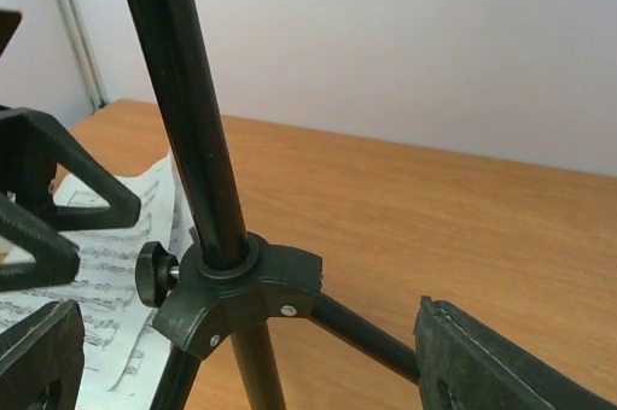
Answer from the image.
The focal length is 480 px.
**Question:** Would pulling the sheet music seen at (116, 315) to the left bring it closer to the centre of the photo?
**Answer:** no

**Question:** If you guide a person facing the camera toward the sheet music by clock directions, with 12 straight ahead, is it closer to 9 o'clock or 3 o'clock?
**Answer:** 3 o'clock

